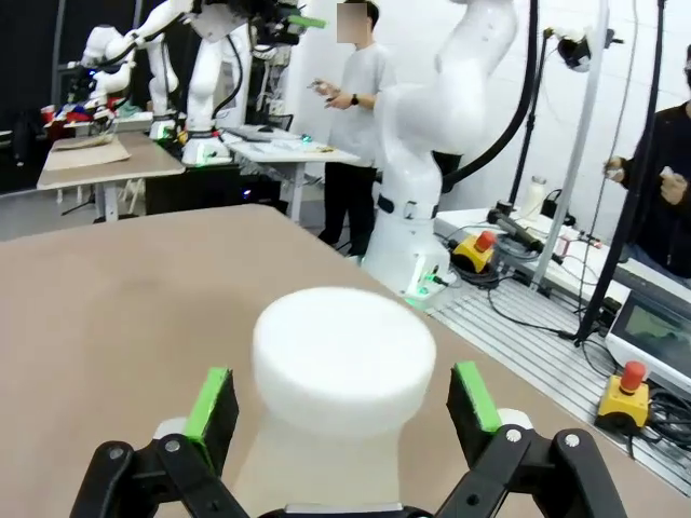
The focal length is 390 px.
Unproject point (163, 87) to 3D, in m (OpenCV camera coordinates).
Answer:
(-1.074, -1.061, 1.980)

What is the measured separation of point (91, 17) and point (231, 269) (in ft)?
14.137

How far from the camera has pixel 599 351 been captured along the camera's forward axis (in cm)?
66.6

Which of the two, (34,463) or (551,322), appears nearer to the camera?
(34,463)

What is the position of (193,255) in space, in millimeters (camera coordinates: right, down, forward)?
(-208, -16, 513)

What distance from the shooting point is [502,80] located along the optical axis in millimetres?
2281

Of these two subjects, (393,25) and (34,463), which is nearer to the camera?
(34,463)

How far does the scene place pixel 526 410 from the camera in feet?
1.039

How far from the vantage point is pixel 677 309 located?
0.752 metres

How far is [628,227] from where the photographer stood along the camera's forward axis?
0.494 metres

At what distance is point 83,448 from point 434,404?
28.6 cm

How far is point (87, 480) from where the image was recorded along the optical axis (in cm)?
7.3

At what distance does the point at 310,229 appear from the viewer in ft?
10.244

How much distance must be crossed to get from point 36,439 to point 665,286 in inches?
56.15

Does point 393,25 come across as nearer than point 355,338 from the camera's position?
No

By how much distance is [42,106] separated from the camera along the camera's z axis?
2.936 metres

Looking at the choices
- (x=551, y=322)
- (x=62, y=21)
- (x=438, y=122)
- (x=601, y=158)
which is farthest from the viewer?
(x=62, y=21)

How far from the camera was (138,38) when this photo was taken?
3.882ft

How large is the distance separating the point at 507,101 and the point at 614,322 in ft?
6.953

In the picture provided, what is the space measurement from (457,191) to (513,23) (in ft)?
7.419

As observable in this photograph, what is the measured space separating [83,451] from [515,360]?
630 millimetres

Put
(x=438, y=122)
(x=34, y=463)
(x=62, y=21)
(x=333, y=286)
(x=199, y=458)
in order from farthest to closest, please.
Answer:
(x=62, y=21)
(x=438, y=122)
(x=333, y=286)
(x=34, y=463)
(x=199, y=458)

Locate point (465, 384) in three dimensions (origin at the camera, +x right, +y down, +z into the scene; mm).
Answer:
(40, 39, 122)
